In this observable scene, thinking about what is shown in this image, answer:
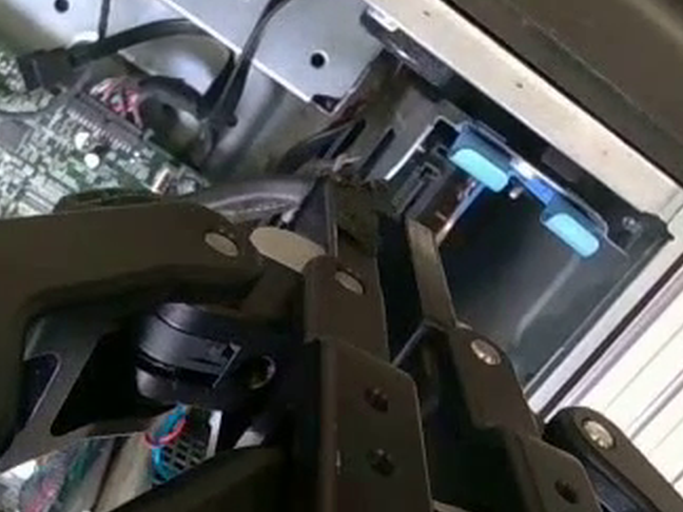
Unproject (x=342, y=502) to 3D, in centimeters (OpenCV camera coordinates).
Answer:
(0.0, 2.2, 7.4)

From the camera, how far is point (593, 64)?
199 mm

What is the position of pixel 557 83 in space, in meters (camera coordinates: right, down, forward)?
(0.052, -0.041, 0.201)

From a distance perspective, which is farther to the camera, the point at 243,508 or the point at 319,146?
the point at 319,146

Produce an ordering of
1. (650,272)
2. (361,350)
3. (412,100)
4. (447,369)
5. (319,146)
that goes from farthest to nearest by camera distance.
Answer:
(319,146)
(412,100)
(650,272)
(447,369)
(361,350)

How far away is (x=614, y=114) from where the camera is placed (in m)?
0.204

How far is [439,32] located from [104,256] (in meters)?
0.124

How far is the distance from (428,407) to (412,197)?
11.7cm

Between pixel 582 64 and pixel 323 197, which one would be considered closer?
pixel 323 197

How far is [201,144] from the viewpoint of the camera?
35.3 centimetres

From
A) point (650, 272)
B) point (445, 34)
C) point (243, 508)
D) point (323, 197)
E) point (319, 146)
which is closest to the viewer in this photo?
point (243, 508)

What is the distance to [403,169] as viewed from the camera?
8.86 inches

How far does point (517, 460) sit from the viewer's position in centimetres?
9.5

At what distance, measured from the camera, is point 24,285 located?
8.3cm

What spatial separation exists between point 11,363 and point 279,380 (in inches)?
1.41

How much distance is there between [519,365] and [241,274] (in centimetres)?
16.6

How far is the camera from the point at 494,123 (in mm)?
221

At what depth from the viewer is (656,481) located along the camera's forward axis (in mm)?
111

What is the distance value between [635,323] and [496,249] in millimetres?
90

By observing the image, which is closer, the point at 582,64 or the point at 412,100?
the point at 582,64

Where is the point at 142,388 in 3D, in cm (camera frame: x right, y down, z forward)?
(-2.5, 1.6, 10.2)

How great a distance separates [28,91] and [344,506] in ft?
1.011

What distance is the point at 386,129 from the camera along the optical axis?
0.258 m
